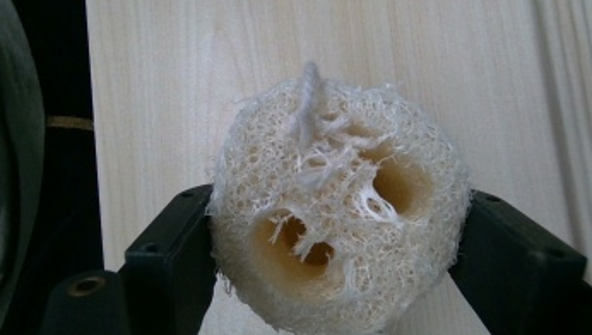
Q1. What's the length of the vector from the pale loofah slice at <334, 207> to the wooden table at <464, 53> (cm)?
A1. It's about 13 cm.

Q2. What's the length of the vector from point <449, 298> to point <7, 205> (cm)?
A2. It's about 30 cm.

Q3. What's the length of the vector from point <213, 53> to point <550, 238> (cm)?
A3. It's about 16 cm.

